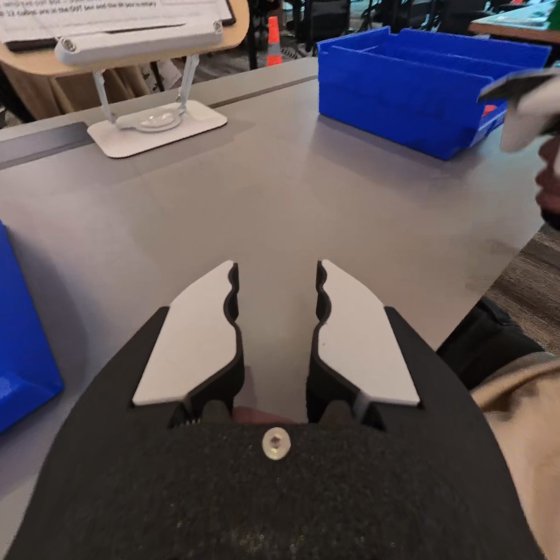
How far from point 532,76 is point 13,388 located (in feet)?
1.325

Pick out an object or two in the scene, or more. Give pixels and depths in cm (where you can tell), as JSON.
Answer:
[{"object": "orange cone", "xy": [274, 40], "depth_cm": 147.9}, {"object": "bare grey counter", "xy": [272, 197], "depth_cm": 31.3}, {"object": "white stand", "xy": [157, 127], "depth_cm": 42.8}, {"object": "cube", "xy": [489, 109]}, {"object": "blue box", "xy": [403, 100], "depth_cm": 34.5}]

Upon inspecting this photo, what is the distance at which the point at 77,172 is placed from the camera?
35.7cm

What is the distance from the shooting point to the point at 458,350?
32.4 cm

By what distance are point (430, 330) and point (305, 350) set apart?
0.108 meters

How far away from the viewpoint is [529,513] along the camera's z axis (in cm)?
19.0

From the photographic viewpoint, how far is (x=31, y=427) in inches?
6.33

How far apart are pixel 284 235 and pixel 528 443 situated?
30.4cm

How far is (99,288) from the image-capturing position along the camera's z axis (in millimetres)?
229

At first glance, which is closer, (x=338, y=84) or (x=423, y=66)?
(x=423, y=66)

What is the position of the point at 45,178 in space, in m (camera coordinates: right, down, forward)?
(-0.348, -0.150, 0.348)

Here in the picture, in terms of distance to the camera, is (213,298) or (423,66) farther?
(423,66)

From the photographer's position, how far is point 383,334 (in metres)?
0.080

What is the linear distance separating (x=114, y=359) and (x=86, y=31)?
41.2 centimetres

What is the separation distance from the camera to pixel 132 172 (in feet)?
1.165

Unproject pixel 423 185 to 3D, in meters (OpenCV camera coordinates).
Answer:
(0.197, -0.130, 0.323)

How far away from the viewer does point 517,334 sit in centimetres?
34.3

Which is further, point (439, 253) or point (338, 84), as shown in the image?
point (338, 84)
